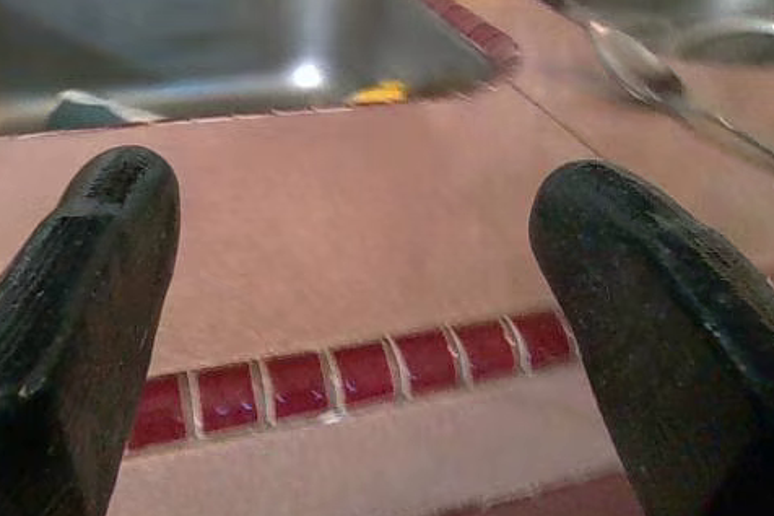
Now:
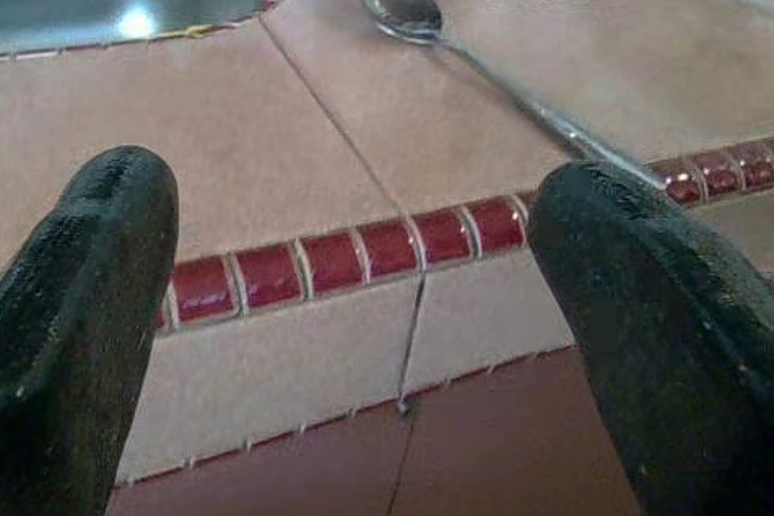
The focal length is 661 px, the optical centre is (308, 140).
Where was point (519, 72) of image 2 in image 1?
out of view
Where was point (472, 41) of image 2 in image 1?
[717, 108]
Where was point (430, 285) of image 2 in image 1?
hidden
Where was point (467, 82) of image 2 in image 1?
[734, 149]
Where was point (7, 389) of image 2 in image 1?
on the gripper
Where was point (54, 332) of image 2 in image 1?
on the gripper
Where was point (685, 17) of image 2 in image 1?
out of view
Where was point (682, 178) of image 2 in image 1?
out of view
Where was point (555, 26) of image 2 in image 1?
out of view
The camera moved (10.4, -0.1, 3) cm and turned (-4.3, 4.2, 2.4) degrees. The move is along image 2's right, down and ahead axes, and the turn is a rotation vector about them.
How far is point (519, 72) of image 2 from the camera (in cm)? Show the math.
In image 1: out of view, so can't triangulate
Estimated depth ≈ 29.3 cm
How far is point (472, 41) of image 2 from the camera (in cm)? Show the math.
In image 1: (717, 108)
Lens distortion: small
Without the rotation = (717, 108) rotated by (4.3, -4.2, -2.4) degrees = (653, 45)
Disparity in x = 653 − 472 = 181 px
Pixels from centre = 653 − 308 = 345 px
Depth = (focal length × move right − pixels from centre × move ahead) / disparity = (661 × 10.4 − 345 × 3) / 181 = (6874.4 − 1035) / 181 = 5839.4 / 181 = 32.3 cm
